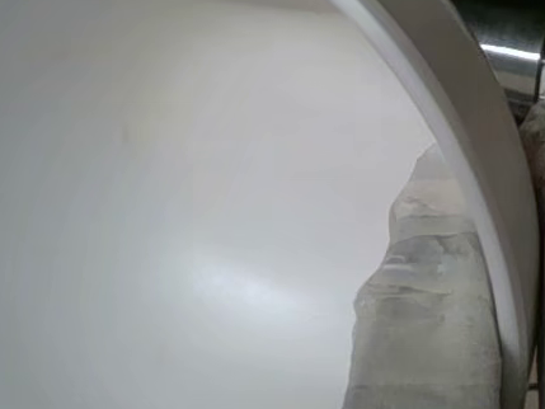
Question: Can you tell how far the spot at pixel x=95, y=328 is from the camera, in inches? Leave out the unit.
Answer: 6.0

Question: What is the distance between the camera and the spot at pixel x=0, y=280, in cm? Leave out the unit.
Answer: 14.9

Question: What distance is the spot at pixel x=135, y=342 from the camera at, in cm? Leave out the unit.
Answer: 15.3

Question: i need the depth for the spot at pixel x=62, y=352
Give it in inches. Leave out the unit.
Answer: 6.0

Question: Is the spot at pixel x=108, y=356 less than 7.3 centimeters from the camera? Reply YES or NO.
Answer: NO

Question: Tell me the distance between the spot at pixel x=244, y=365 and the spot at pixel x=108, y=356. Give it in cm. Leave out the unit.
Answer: 2.4

